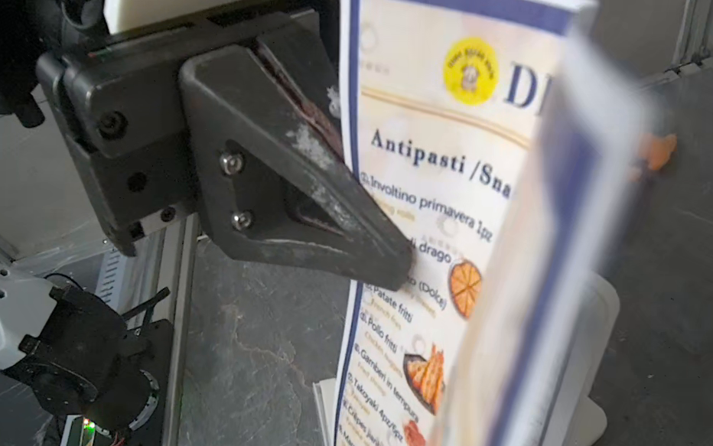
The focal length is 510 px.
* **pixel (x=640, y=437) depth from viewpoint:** 37 cm
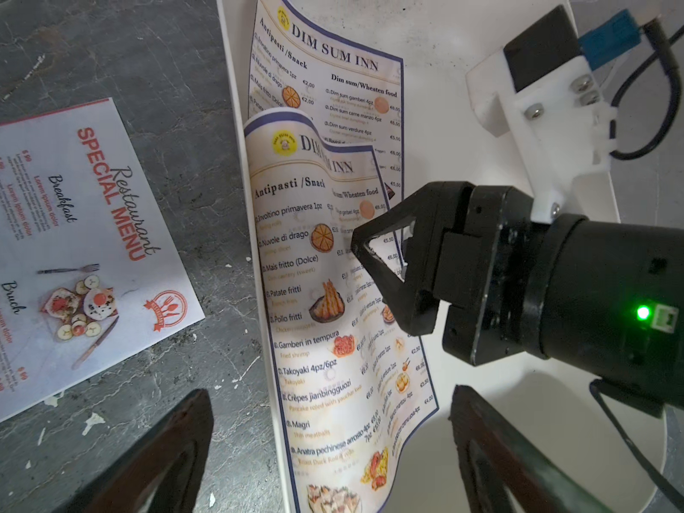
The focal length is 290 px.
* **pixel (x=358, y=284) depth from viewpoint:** 19 cm
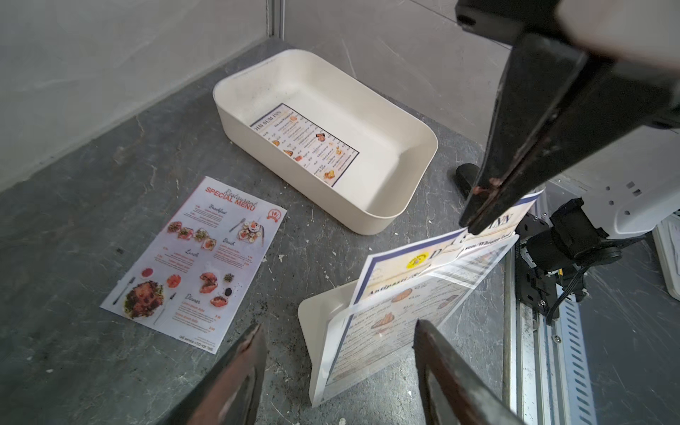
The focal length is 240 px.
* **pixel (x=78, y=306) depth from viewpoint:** 27 cm
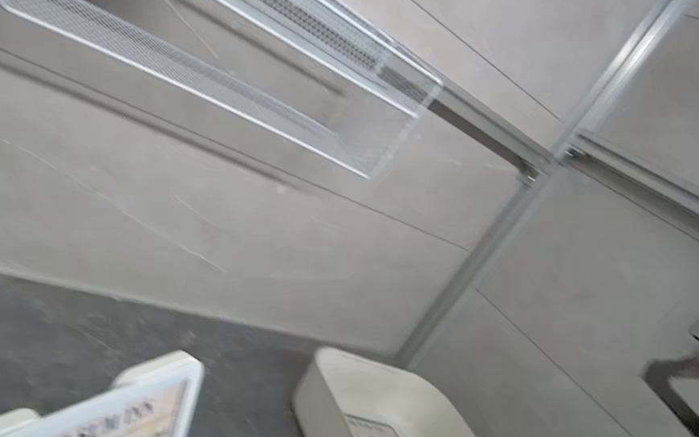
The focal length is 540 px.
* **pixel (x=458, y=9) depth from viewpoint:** 75 cm
